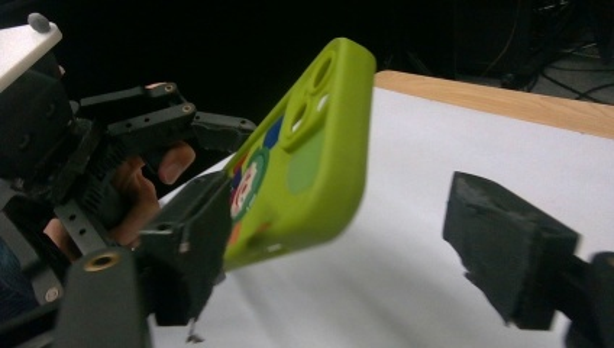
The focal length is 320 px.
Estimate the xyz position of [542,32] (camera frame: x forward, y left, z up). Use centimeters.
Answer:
(146.9, -111.1, 66.0)

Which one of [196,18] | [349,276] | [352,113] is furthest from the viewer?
[196,18]

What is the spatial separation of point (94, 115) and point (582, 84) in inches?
72.33

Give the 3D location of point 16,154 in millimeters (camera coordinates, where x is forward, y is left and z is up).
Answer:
(143, 132, 8)

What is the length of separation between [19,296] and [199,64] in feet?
3.16

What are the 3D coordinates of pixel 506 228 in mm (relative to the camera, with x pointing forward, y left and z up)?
(70, -45, -12)

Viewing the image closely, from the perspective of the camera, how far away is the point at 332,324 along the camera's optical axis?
27.5 centimetres

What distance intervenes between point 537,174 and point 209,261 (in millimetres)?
365

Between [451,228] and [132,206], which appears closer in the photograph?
[451,228]

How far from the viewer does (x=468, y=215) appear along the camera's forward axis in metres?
0.08

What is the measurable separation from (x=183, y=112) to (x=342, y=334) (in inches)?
8.55

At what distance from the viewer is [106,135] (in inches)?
6.89

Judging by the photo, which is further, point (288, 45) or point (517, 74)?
point (517, 74)

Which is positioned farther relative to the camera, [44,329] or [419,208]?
[419,208]

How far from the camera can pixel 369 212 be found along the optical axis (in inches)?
14.17

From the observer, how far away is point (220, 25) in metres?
1.05

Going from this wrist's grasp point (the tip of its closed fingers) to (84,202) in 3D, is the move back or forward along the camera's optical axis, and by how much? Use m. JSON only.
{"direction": "forward", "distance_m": 0.048}

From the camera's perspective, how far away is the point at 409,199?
0.36 meters

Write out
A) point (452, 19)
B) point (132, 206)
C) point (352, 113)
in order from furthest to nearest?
point (452, 19)
point (132, 206)
point (352, 113)

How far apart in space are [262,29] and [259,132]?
3.643 feet

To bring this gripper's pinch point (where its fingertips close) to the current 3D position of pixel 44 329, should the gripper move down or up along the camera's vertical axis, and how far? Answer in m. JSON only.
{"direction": "down", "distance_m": 0.024}

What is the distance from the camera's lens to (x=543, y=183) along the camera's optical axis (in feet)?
1.04

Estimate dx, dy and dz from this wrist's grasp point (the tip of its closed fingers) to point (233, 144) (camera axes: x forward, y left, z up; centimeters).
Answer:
(7.5, 5.2, 2.4)

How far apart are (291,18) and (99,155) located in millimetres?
1185

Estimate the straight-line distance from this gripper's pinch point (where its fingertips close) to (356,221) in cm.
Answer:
25.3

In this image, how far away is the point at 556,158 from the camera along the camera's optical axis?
13.23 inches

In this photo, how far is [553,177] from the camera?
0.32 metres
